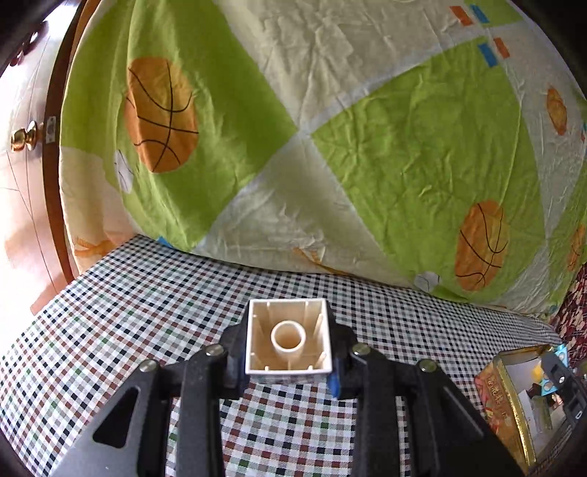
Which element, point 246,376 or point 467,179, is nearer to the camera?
point 246,376

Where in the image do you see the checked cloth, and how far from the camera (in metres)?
[146,294], 0.234 metres

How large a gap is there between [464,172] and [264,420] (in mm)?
358

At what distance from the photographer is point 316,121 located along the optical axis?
0.733ft

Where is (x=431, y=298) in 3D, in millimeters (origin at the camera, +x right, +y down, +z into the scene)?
(271, 90, 351)

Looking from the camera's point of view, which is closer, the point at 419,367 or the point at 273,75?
the point at 419,367

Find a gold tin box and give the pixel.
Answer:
(513, 403)

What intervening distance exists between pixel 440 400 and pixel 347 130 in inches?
9.93

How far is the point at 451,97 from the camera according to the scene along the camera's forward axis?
0.172 metres

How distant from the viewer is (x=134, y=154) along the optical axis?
0.238 metres

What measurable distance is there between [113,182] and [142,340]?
0.265m

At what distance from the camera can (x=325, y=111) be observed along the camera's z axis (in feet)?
0.700

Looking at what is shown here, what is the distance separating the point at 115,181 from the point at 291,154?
0.285 meters

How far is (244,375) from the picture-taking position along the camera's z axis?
0.072 m

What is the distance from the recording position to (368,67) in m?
0.175

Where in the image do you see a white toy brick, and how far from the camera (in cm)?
(288, 339), 8.5 cm

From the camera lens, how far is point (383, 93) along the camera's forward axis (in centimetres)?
18.8

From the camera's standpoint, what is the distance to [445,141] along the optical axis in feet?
0.662

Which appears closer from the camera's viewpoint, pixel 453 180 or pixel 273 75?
pixel 273 75

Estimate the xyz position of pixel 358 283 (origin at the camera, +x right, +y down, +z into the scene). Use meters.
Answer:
(0.116, 0.052, 0.347)
